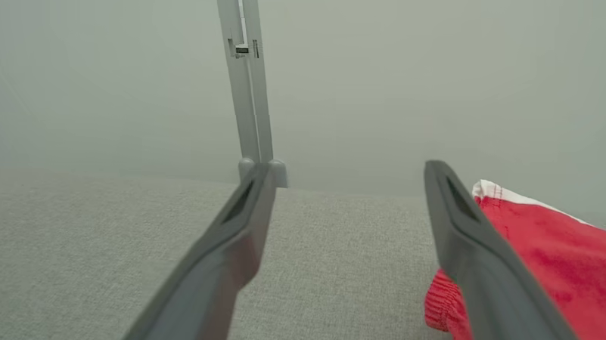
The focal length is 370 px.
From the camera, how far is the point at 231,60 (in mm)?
756

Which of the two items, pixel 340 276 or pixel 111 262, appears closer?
pixel 340 276

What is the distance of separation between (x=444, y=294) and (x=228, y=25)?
2.131 feet

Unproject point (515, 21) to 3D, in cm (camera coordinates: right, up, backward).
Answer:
(36.6, 25.6, -59.4)

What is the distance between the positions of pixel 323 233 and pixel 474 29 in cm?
47.3

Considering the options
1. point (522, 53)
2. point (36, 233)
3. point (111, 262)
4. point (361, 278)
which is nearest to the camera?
point (361, 278)

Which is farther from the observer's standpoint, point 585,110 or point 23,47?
point 23,47

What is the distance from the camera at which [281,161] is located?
839 mm

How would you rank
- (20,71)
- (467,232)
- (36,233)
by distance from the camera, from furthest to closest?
(20,71) > (36,233) > (467,232)

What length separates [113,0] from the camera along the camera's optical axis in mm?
752

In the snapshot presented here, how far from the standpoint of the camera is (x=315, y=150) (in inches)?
31.96

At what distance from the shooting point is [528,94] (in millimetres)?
647

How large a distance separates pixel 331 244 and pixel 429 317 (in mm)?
152

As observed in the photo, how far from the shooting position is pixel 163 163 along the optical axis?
0.92m

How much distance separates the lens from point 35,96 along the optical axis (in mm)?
912

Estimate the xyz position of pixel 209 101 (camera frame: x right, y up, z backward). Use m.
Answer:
(-0.200, 0.148, -0.814)

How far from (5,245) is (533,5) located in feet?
2.63

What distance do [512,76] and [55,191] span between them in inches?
29.46

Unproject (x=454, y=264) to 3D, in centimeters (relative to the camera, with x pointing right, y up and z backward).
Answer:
(3.5, -2.2, -8.5)

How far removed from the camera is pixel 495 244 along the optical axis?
0.08 m

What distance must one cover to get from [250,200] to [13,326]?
1.099 feet

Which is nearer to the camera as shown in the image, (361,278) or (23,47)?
(361,278)

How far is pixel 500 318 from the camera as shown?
0.06 metres
